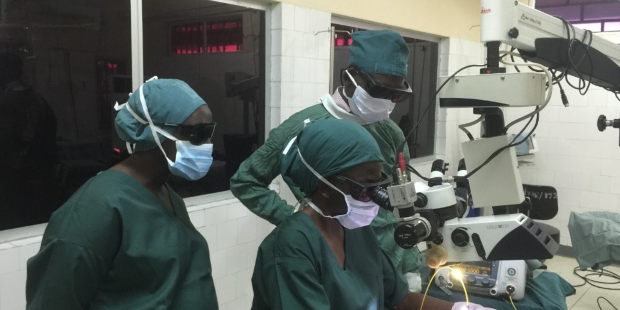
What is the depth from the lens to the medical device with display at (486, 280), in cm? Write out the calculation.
Edge pixels: (436, 274), (526, 282)
Actual size across the view ≈ 38.7 cm
Size in pixels = √((526 − 436)² + (282 − 274)²) = 90 px
Focal length ≈ 480 px
Depth = focal length × actual size / size in pixels = 480 × 38.7 / 90 = 206.4 cm
